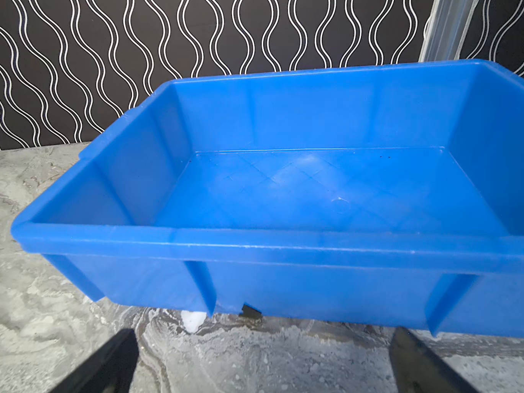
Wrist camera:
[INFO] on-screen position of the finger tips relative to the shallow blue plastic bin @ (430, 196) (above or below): below
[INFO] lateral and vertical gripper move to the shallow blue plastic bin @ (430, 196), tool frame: 0.174 metres to the right, then 0.032 metres down
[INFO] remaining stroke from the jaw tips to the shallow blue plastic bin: 0.171 metres
